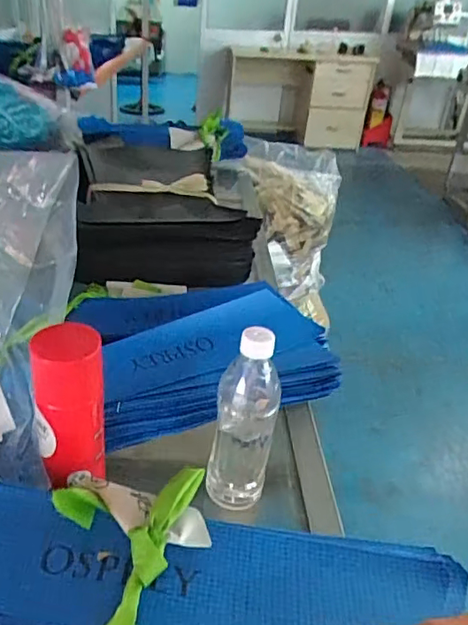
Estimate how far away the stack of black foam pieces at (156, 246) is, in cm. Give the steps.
Endpoints: (76, 236), (253, 245)
Physical size ≈ 32.2 cm
Size in the image = √((253 − 76)² + (245 − 236)²) = 177 px
Focal length ≈ 540 px
Depth = focal length × physical size / size in the image = 540 × 32.2 / 177 = 98.2 cm
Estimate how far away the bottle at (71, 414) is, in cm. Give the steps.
Endpoints: (52, 325), (66, 483)
Physical size ≈ 15.1 cm
Size in the image = √((66 − 52)² + (483 − 325)²) = 159 px
Depth = focal length × physical size / size in the image = 540 × 15.1 / 159 = 51.3 cm
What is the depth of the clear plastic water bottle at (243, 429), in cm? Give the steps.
Endpoints: (259, 326), (232, 510)
Physical size ≈ 18.6 cm
Size in the image = √((259 − 232)² + (510 − 326)²) = 186 px
Depth = focal length × physical size / size in the image = 540 × 18.6 / 186 = 54.0 cm
